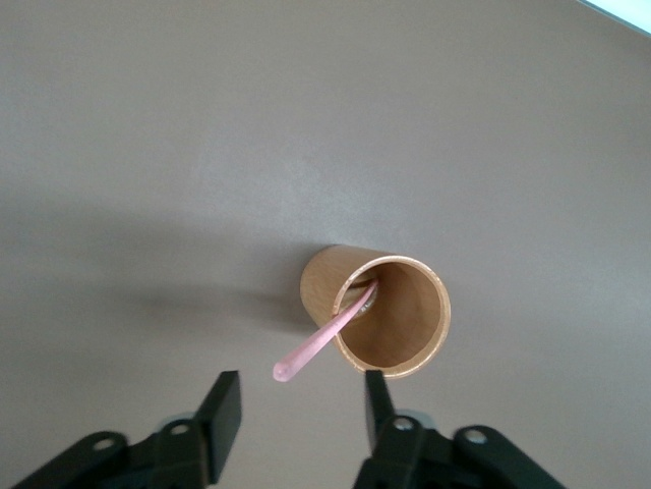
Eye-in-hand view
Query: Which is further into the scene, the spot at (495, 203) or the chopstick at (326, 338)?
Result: spot at (495, 203)
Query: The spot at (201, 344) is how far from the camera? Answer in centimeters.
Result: 33.1
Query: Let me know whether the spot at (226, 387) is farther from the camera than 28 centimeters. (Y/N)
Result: N.
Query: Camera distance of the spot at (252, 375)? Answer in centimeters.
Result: 34.3
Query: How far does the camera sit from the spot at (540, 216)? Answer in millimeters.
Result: 396
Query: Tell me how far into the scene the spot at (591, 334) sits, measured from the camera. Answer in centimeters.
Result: 42.3
